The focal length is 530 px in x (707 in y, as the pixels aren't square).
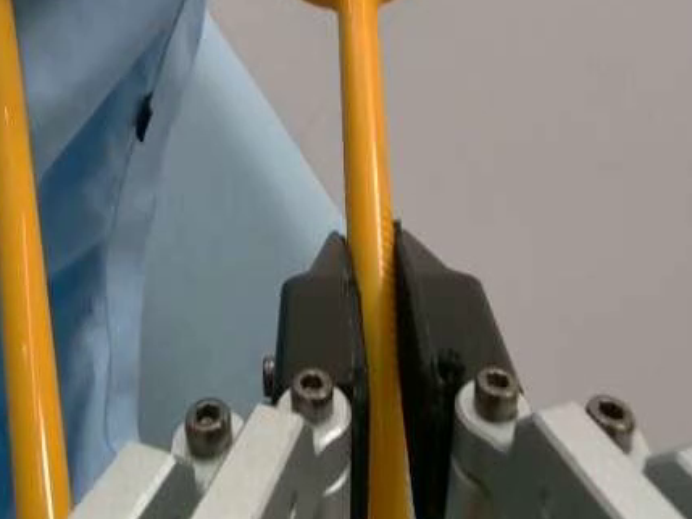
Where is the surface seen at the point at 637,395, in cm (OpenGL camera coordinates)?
(28.4, -10.0, -51.7)

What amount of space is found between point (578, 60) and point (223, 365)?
16.71 inches

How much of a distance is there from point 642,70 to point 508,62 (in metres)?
0.126

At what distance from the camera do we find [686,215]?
1.680 ft

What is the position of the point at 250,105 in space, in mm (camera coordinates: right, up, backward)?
(-105, 127, -573)

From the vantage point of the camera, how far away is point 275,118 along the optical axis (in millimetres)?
595

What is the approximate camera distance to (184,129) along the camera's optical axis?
0.545 m

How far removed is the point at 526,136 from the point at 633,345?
187mm

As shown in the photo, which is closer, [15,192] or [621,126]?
[15,192]

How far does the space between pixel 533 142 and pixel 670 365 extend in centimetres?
20.7

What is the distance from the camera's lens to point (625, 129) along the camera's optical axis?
527 millimetres

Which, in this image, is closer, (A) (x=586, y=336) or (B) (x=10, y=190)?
(B) (x=10, y=190)

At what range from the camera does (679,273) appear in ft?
1.677

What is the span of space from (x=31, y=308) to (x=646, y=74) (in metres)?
0.567

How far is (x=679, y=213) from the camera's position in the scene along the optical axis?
20.21 inches

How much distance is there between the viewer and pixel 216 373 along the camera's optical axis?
0.511m

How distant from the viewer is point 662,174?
0.518 m

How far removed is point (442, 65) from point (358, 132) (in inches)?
18.55

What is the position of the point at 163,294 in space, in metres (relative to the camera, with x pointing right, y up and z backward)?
(-0.188, -0.027, -0.530)

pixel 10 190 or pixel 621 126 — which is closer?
pixel 10 190

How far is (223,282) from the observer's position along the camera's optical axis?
521mm
